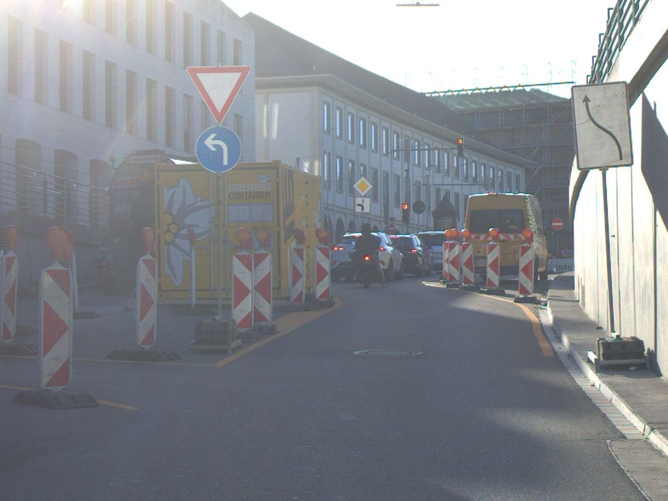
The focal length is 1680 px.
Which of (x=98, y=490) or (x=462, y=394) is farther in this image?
(x=462, y=394)

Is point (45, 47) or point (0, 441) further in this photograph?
point (45, 47)

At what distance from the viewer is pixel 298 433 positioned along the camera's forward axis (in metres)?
12.6

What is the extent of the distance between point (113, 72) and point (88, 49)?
8.32ft

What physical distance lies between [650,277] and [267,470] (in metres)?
8.62

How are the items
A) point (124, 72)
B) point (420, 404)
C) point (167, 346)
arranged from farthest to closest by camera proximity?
point (124, 72)
point (167, 346)
point (420, 404)

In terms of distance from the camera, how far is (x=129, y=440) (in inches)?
475

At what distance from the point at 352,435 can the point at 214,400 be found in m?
2.86

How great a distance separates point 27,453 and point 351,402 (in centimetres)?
426

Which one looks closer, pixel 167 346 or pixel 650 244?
pixel 650 244

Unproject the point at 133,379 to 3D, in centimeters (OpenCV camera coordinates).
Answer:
(-204, 130, 1718)

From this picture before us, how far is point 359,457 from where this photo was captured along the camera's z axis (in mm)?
11332

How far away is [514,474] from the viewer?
10610mm

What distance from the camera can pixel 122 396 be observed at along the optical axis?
15299 mm

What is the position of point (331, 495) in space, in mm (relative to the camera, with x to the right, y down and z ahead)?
(-16, 1406, 9730)

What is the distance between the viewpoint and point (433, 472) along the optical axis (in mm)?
10676

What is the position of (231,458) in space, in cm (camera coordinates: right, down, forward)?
(-68, 136, 1115)

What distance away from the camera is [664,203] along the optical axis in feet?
56.3

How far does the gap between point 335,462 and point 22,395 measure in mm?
5010

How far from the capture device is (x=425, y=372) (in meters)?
18.2

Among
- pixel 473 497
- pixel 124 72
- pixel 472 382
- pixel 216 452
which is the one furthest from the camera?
pixel 124 72

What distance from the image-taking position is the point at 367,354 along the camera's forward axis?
20.3 m

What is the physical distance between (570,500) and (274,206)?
2263 centimetres
